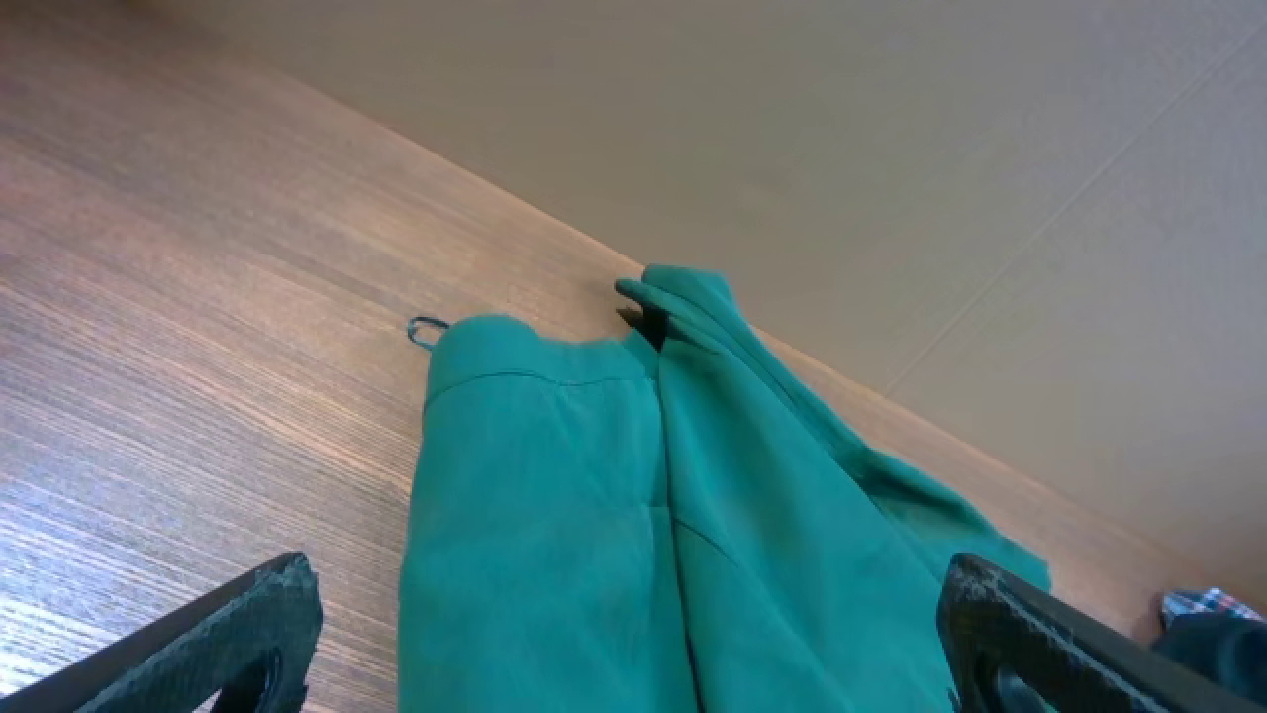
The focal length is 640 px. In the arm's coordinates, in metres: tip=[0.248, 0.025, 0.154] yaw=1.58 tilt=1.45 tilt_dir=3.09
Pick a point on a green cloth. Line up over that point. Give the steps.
Green cloth: pixel (680, 555)
Going straight down, the gripper lands: below the picture
Gap right in the picture ≈ 0.099 m
Gap up in the picture ≈ 0.146 m
Picture right, in the arm's axes = (cos(yaw), sin(yaw)) = (cos(1.58), sin(1.58)) = (-0.009, 1.000)
Picture up, in the arm's axes = (-sin(yaw), cos(yaw)) = (-1.000, -0.009)
Move = gap right × picture right + gap up × picture up = 0.099 × (-0.009, 1.000) + 0.146 × (-1.000, -0.009) = (-0.147, 0.098) m
Goal = tip + move = (0.248, 0.025) + (-0.147, 0.098) = (0.101, 0.123) m
Distance to move = √((-0.147)² + 0.098²) = 0.177 m
Already lined up (within 0.02 m)? 0.177 ≥ 0.02, so no
